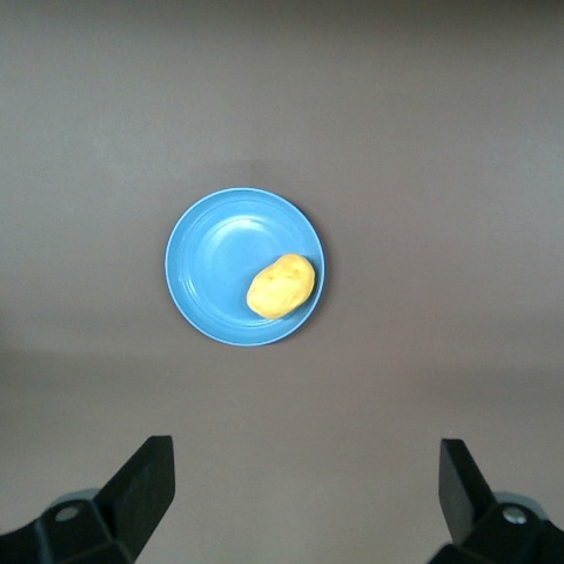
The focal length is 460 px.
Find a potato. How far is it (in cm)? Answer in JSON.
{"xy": [281, 286], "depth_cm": 54.1}
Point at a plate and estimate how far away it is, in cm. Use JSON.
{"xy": [215, 253], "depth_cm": 58.3}
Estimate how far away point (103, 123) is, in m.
0.569
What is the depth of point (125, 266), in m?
0.593
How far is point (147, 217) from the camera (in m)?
0.584
